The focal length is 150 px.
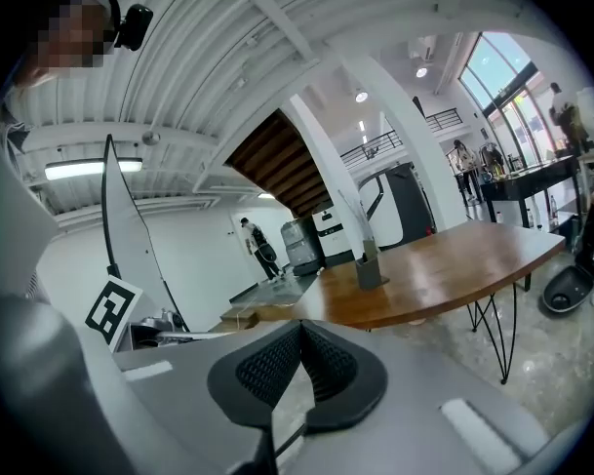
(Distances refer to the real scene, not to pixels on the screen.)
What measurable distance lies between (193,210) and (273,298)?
2.613m

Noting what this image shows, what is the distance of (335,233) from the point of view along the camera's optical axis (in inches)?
85.74

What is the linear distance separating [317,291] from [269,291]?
2.244 metres

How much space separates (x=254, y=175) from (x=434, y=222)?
2.901 metres

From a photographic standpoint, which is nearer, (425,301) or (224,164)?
(425,301)

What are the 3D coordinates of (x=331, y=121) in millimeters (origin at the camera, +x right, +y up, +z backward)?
(1405, 4964, -5336)

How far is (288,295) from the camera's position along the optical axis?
6.942ft

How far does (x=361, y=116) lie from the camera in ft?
16.301

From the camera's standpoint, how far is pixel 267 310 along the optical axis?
1.974 m

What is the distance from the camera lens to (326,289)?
2.107 ft

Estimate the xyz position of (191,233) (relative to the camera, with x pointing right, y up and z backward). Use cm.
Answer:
(-221.2, 10.2, -275.4)

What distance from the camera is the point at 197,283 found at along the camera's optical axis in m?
2.519

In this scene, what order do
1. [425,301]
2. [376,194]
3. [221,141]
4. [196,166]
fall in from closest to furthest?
[425,301], [376,194], [221,141], [196,166]

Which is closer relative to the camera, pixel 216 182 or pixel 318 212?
pixel 318 212

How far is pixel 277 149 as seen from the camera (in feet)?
7.489

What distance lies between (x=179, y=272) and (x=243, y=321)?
5.066ft

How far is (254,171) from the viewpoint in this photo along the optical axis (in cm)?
264.4

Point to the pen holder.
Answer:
(368, 271)
